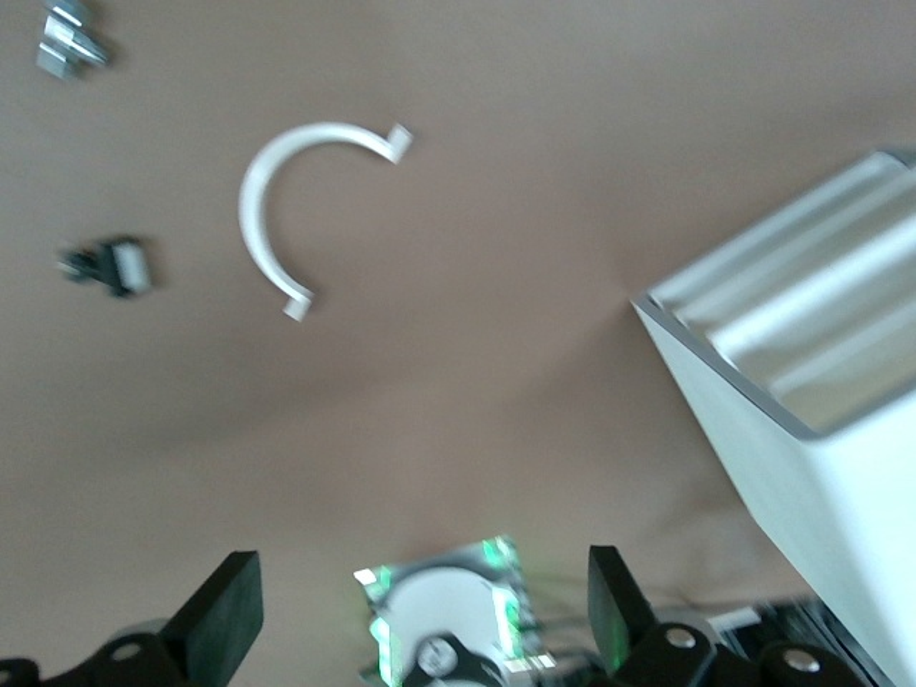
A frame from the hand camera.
**Question:** I want to know how far the white curved clip is from the camera.
**Answer:** The distance from the camera to the white curved clip is 470 millimetres.

**Question:** In the gripper's frame of reference, is the white curved clip up or down from the jaws' axis, and how much?
**Answer:** In gripper coordinates, the vertical delta from the gripper's pointing axis to the white curved clip is 211 millimetres up.

**Question:** What lateral correction lines the TCP up with the white curved clip?
**Answer:** The lateral move that lines the hand up with the white curved clip is 134 millimetres to the left.

